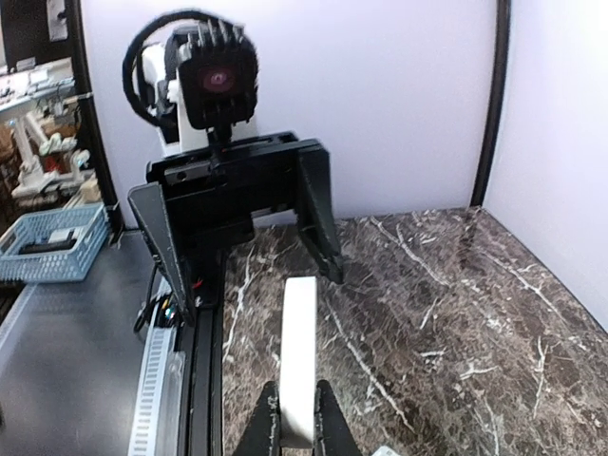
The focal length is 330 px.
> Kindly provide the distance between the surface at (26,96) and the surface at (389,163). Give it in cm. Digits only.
101.5
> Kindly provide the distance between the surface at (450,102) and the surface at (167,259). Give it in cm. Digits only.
82.2
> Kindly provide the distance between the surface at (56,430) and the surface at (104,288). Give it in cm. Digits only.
31.7
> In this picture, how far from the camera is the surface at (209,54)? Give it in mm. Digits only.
131
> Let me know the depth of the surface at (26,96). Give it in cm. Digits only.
63.2
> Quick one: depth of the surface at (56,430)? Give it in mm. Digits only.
313
